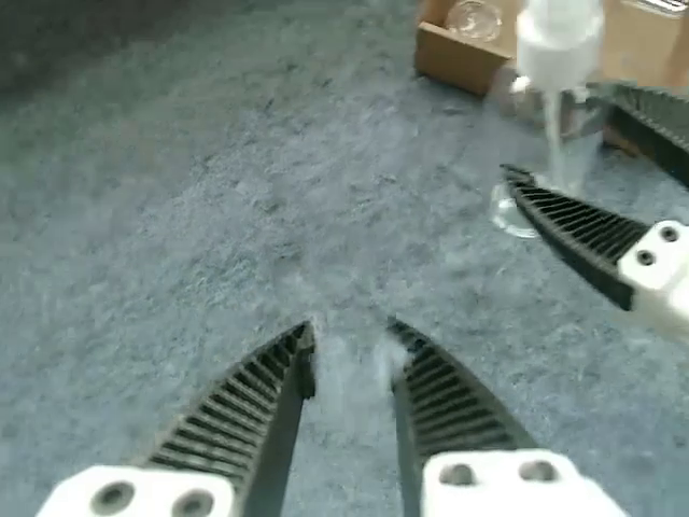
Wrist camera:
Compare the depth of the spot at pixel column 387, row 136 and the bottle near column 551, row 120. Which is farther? spot at pixel column 387, row 136
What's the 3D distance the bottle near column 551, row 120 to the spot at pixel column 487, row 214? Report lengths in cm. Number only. 11.4
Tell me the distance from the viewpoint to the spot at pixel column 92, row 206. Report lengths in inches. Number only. 12.2
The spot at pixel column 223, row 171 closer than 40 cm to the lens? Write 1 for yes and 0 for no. 1
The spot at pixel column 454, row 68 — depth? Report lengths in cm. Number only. 30.4
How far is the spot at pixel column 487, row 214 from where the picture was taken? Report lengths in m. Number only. 0.291
